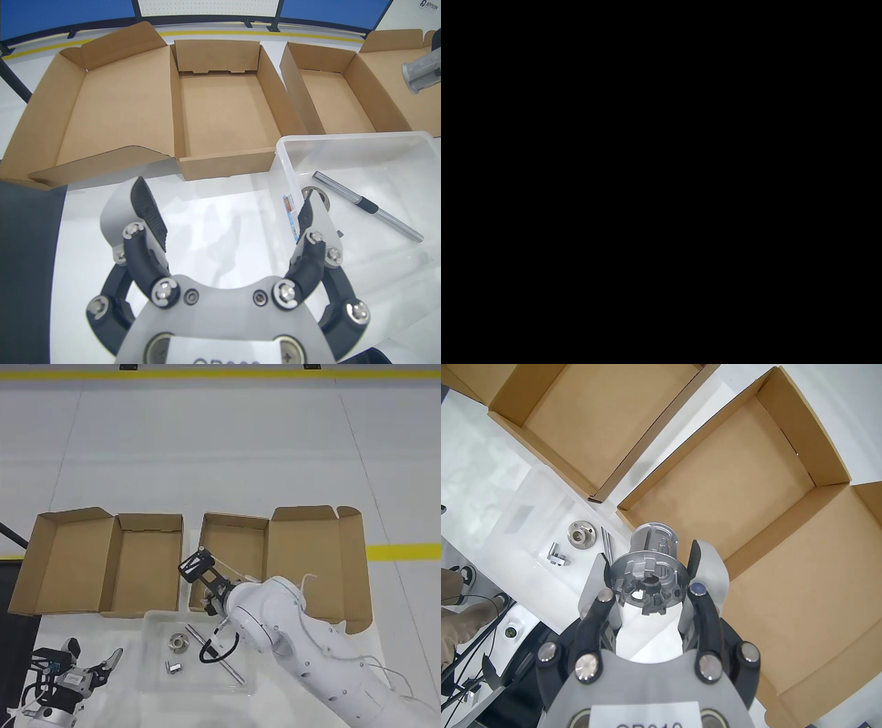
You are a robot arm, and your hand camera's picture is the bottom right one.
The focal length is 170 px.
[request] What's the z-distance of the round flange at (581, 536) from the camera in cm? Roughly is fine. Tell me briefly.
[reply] 32 centimeters.
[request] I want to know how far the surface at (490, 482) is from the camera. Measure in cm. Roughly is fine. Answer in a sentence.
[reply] That's 31 centimeters.
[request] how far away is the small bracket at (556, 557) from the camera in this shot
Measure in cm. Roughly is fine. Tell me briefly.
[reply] Somewhere near 32 centimeters.
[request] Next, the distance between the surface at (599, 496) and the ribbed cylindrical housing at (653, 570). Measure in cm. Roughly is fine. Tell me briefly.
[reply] About 21 centimeters, straight-line.
